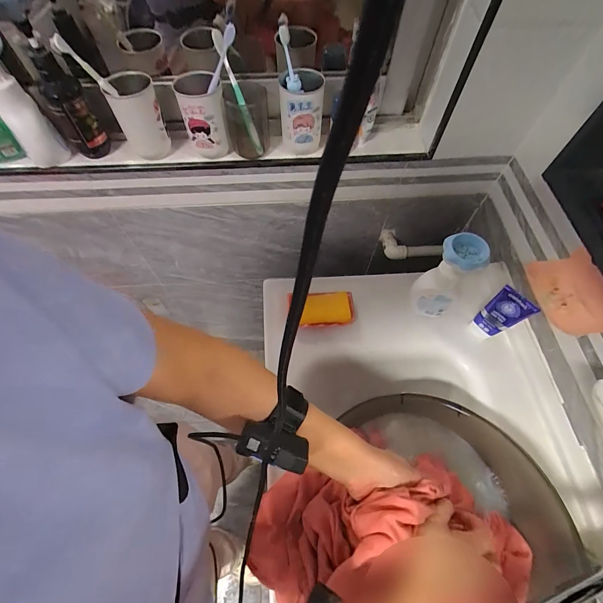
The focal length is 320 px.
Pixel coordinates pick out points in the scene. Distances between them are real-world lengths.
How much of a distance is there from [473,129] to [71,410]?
0.709 m

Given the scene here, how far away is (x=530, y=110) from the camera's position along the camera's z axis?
1.850ft

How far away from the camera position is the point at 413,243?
0.850m

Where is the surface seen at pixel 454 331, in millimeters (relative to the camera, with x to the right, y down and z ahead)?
(301, 58, 634)

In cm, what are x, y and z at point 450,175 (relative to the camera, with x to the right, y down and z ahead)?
(31.8, -26.8, 68.7)

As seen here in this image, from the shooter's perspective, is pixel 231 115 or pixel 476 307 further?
pixel 476 307

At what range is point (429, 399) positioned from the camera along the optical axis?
548 millimetres

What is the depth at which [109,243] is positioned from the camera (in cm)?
79.3

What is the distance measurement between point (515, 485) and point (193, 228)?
796 millimetres

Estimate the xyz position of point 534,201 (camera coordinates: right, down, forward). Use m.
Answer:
(0.421, -0.180, 0.582)

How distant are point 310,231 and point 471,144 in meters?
0.676

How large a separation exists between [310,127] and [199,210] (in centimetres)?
29.9

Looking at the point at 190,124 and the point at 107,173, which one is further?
the point at 107,173

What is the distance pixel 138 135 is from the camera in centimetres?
57.4

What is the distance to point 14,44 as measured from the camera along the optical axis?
544mm

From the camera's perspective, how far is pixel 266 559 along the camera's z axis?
1.296 feet

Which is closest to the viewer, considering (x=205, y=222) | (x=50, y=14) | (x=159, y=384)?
(x=159, y=384)

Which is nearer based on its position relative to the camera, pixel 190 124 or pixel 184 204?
pixel 190 124

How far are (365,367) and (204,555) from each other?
1.236ft

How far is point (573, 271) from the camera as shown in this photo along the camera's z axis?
501 millimetres

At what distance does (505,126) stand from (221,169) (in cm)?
53.3

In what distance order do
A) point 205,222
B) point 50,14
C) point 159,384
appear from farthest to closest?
point 205,222 > point 50,14 > point 159,384

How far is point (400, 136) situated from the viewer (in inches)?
26.03
